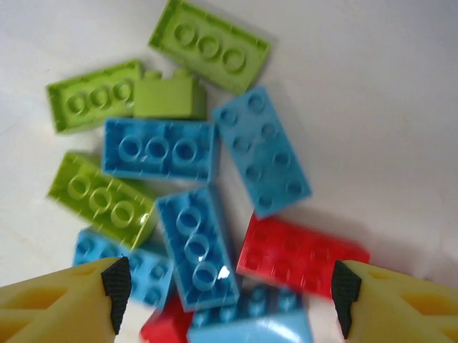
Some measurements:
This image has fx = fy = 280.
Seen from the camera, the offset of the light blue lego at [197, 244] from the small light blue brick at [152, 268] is 26mm right, 14mm up and 3mm back.
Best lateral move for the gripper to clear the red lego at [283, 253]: left.
